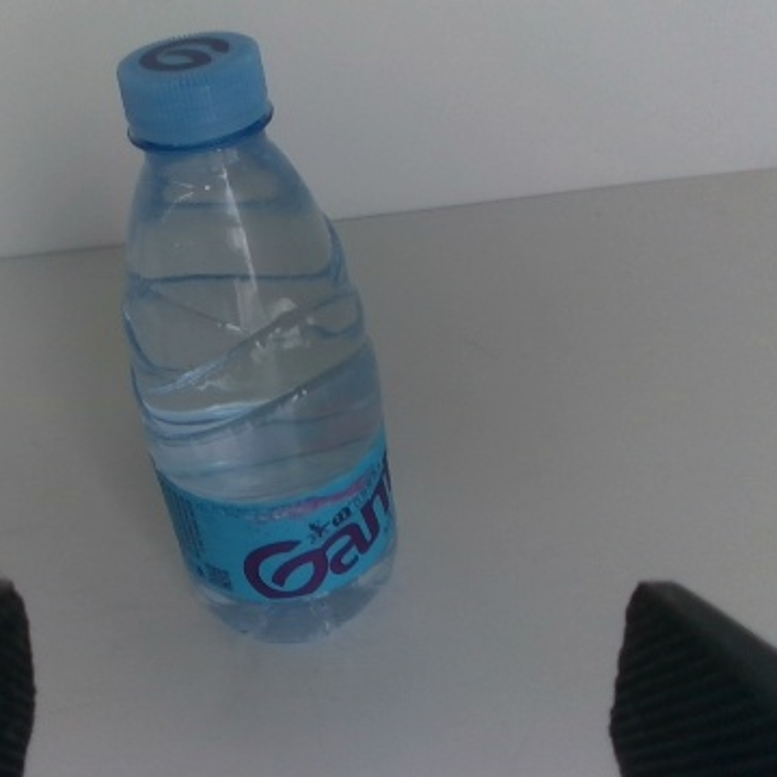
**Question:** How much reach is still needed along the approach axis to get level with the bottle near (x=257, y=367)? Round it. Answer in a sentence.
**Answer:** Moving straight along its axis, the tool tip reaches the level of the bottle near (x=257, y=367) after 13 centimetres.

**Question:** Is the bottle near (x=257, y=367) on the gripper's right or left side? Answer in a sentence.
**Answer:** Measured against the claw, the bottle near (x=257, y=367) lies left.

